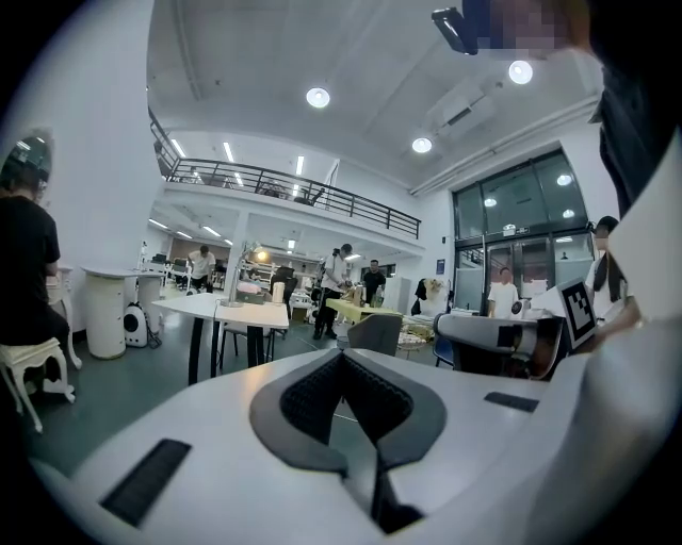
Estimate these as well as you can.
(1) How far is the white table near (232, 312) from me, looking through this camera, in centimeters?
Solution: Close to 75.0 centimeters.
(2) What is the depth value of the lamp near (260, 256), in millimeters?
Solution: 992 millimeters from the camera.
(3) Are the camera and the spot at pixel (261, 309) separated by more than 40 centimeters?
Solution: Yes
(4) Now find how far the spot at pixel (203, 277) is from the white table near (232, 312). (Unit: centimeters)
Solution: It comes to 335.8 centimeters.
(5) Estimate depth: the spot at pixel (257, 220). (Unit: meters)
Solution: The depth is 3.842 meters.
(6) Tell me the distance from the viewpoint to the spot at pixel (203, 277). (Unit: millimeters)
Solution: 2968 millimeters or so.
